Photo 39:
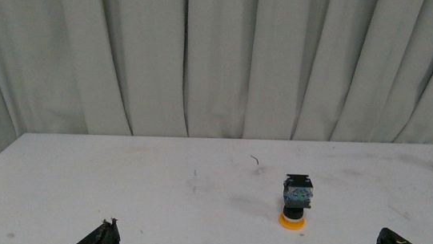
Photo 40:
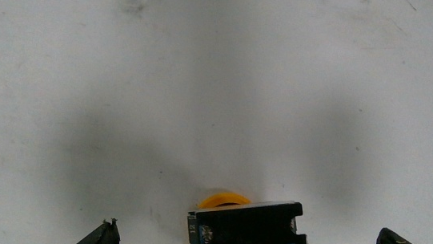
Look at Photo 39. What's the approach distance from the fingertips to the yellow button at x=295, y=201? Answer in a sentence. Along where the gripper points, the separation between its tips and the yellow button at x=295, y=201 is 27.6 centimetres.
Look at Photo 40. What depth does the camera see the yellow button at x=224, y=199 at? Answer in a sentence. Measured from the camera, the yellow button at x=224, y=199 is 16.1 centimetres away.
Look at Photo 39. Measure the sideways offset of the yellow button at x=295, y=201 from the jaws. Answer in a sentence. The lateral offset of the yellow button at x=295, y=201 from the gripper fingertips is 10.5 centimetres right.
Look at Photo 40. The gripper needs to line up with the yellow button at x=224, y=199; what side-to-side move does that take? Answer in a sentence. The lateral shift required before the jaws line up with the yellow button at x=224, y=199 is 0.4 centimetres left.
